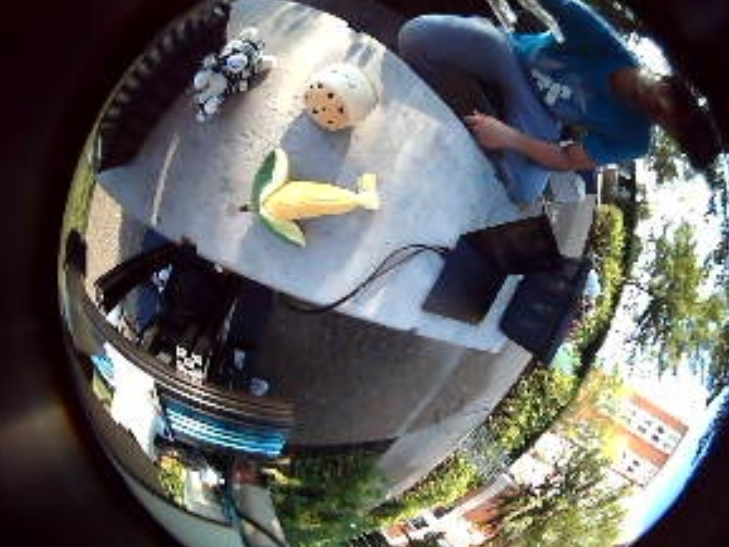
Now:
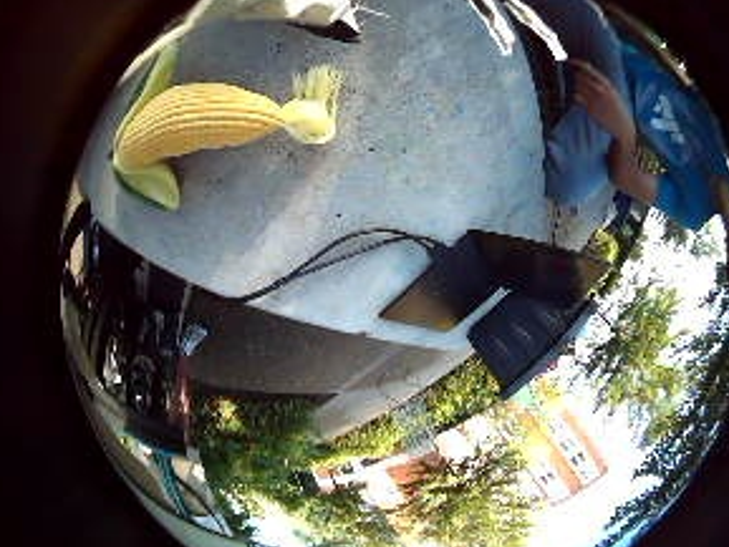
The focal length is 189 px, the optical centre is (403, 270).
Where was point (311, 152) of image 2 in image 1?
[371, 212]
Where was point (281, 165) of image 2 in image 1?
[357, 221]
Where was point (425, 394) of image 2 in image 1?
[486, 423]
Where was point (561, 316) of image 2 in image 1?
[567, 281]
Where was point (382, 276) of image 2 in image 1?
[417, 277]
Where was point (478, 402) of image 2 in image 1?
[542, 416]
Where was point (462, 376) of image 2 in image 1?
[520, 396]
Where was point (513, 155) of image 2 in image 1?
[472, 181]
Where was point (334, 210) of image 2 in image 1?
[385, 240]
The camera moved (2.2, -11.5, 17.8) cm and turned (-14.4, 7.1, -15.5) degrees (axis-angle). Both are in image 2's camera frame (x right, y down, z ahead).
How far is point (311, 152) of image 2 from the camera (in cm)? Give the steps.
Match in image 1: (371, 212)
Lens distortion: too large to triangulate
Estimated depth ≈ 15.5 cm
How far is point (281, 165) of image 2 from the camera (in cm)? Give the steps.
Match in image 1: (357, 221)
Lens distortion: too large to triangulate
Estimated depth ≈ 14.8 cm
